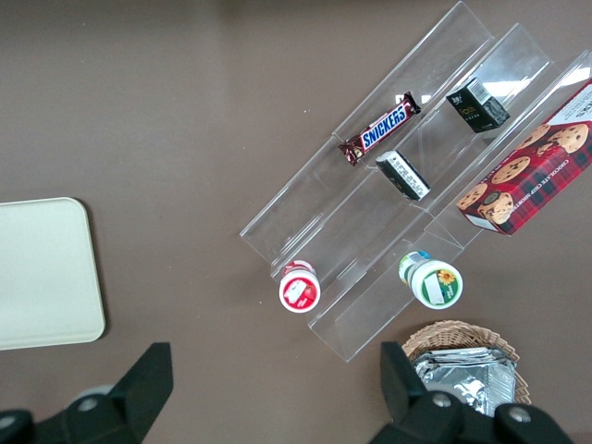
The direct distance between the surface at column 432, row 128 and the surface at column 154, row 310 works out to 54.9 cm.
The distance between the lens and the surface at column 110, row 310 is 62.6 cm.
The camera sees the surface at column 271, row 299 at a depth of 62.4 cm.
